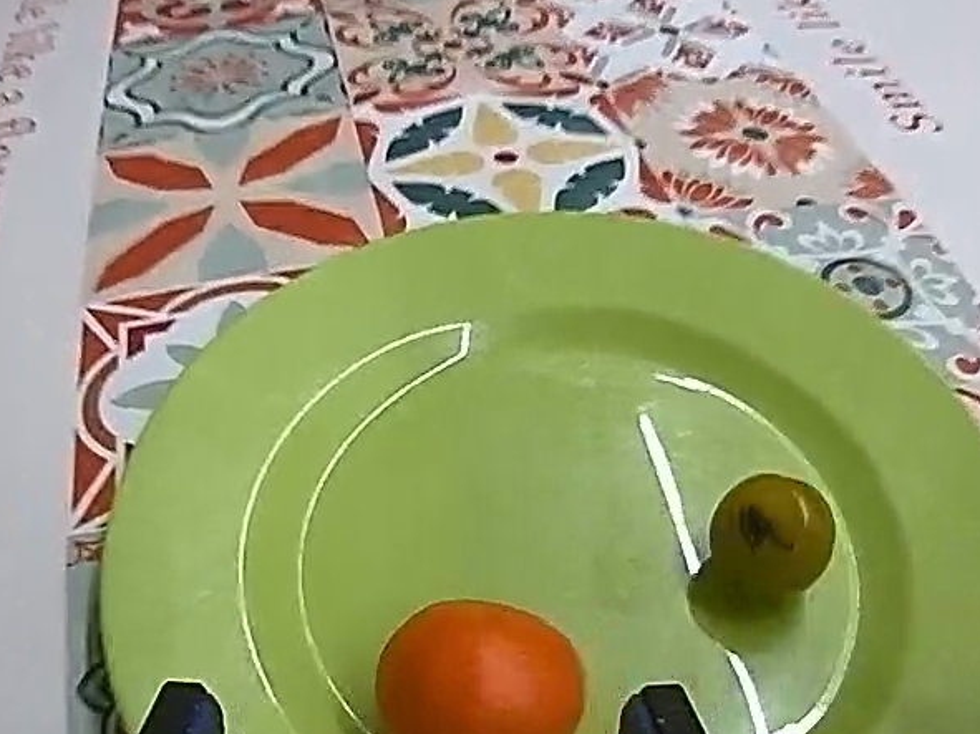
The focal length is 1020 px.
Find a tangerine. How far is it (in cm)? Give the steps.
Location: (475, 681)
Opposite edges: (380, 660), (576, 725)
Span in the image = sqrt((576 - 380)^2 + (725 - 660)^2) = 206 px
Physical span: about 3.9 cm
Distance = focal length * physical span / span in the image = 1020 * 3.9 / 206 = 19.3 cm
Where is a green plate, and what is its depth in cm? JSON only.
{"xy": [519, 405], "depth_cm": 26.9}
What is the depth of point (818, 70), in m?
0.403
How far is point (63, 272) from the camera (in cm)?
32.4
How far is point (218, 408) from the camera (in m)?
0.254
